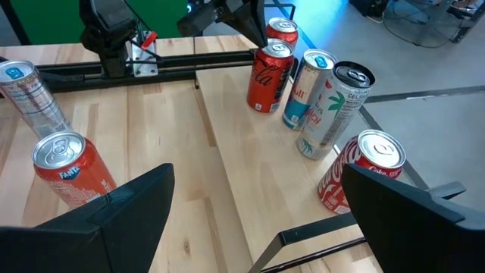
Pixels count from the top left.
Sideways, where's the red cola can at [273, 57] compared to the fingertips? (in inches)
Right: 1.6in
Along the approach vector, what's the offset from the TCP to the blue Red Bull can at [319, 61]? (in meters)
0.277m
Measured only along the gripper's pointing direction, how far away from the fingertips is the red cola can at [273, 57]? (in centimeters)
29.6cm
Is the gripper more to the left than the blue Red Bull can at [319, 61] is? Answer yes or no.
Yes
